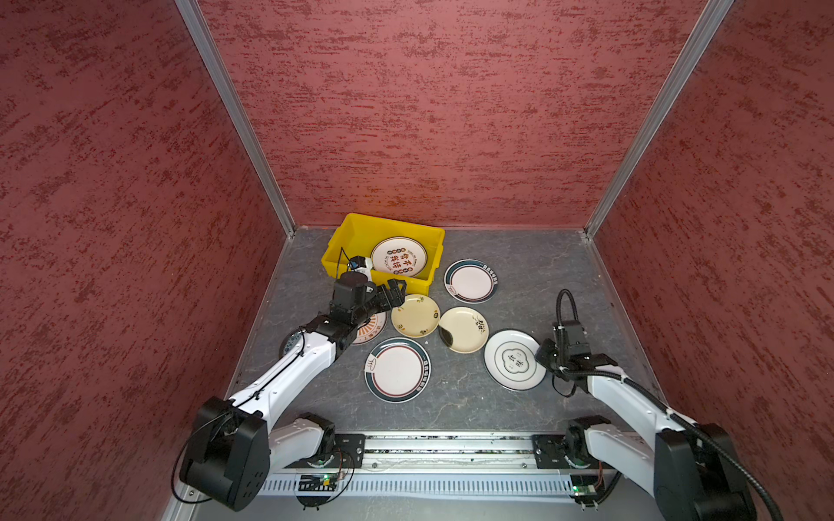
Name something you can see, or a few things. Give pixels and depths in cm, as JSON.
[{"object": "white plate red characters", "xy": [398, 256], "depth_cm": 113.0}, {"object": "aluminium front rail", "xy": [385, 452], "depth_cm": 76.3}]
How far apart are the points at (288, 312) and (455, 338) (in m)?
0.535
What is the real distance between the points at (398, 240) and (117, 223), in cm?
74.8
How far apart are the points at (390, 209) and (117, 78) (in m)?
0.779
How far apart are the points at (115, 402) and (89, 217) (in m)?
0.329
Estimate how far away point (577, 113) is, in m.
0.930
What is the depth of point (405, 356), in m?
0.905
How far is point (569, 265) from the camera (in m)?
1.142
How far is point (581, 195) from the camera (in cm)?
116.6
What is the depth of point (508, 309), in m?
1.016
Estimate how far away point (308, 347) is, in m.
0.549
